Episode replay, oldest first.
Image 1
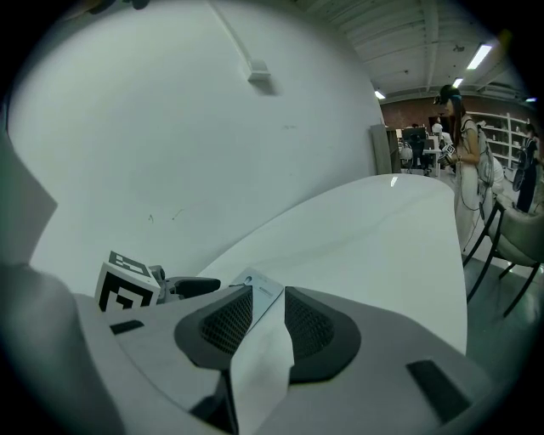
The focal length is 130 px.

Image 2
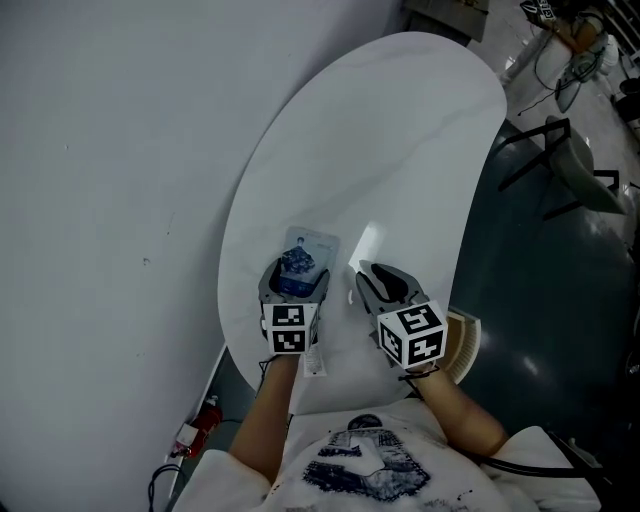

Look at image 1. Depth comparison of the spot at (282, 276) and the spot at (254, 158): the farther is the spot at (254, 158).
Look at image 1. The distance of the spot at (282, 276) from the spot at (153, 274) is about 22.2 centimeters.
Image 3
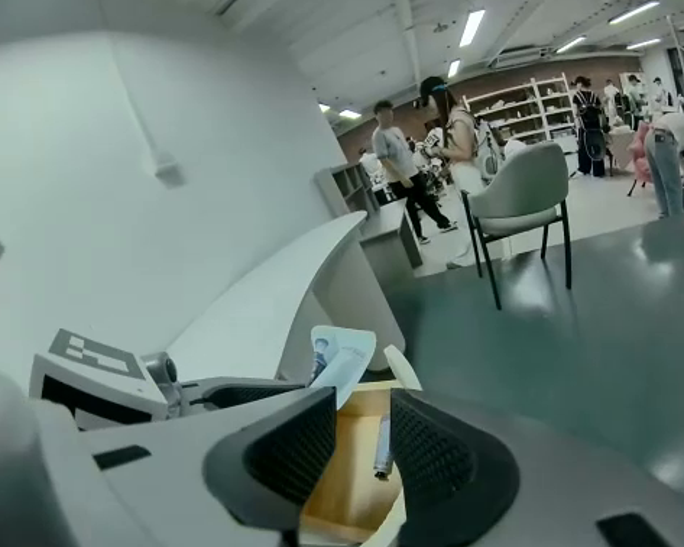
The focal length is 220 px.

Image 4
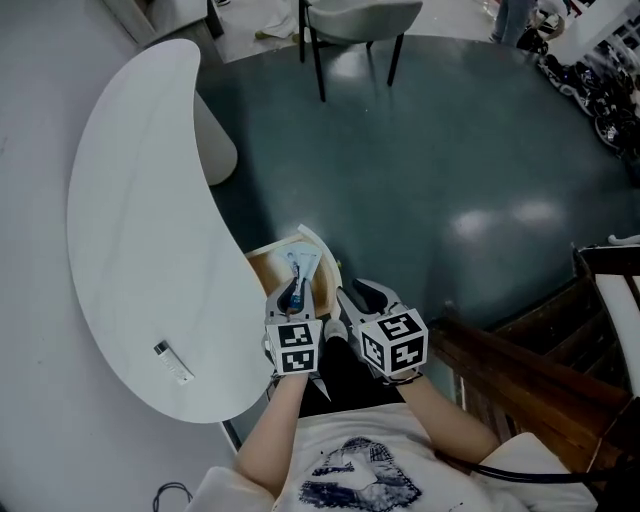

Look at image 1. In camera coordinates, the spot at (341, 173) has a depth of 68.2 centimeters.
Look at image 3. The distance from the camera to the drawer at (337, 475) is 30.7 centimeters.
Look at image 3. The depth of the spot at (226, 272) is 87.8 centimeters.
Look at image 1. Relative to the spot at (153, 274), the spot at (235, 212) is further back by 28.3 centimeters.
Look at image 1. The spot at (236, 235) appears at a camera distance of 44.4 centimeters.
